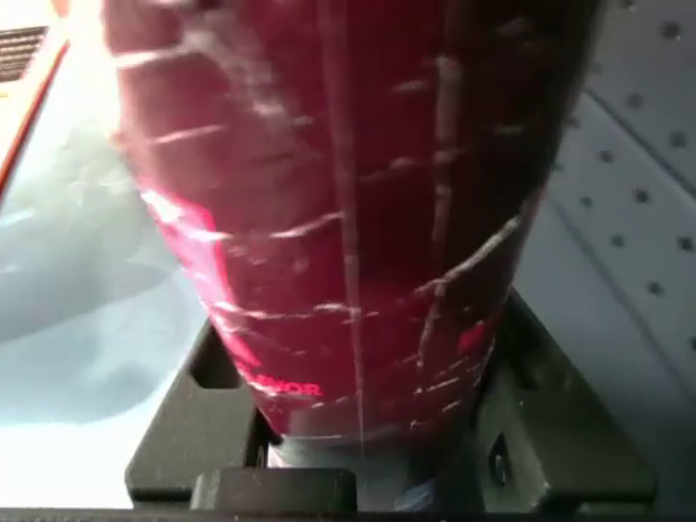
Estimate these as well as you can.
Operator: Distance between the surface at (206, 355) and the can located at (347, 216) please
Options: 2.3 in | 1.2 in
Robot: 2.3 in
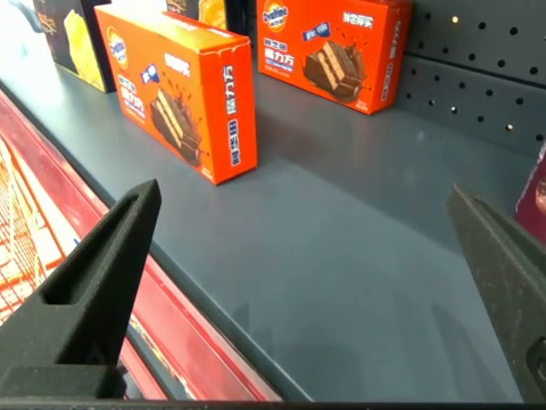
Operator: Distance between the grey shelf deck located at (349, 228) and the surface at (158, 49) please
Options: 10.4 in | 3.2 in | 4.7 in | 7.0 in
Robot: 7.0 in
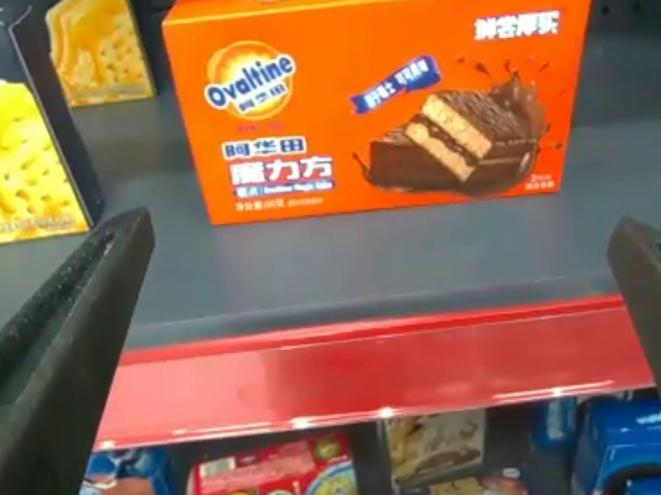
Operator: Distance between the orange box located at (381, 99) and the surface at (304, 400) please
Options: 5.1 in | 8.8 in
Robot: 5.1 in
